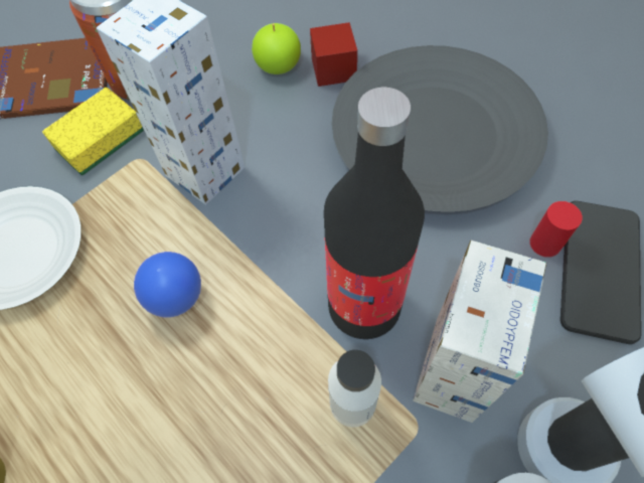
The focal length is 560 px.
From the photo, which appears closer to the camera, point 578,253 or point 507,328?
point 507,328

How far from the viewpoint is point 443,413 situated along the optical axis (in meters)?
0.534

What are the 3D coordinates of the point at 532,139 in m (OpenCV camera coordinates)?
(0.246, -0.119, 0.661)

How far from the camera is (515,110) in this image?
0.689 m

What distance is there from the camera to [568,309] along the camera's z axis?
571 mm

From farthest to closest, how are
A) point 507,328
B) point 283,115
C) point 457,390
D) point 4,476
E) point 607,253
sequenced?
point 283,115 > point 607,253 > point 4,476 > point 457,390 > point 507,328

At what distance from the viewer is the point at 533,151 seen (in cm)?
65.1

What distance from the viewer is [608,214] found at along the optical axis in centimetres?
62.2

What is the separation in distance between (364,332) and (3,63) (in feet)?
2.029

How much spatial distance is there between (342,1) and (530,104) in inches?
12.38

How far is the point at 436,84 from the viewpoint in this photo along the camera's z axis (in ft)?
2.377

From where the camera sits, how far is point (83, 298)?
60.0cm

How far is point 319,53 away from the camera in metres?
0.692

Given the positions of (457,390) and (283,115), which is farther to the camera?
(283,115)

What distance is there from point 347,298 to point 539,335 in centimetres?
21.5

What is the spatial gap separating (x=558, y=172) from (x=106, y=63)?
555mm

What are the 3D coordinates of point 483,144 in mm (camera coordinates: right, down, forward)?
(193, -116, 678)

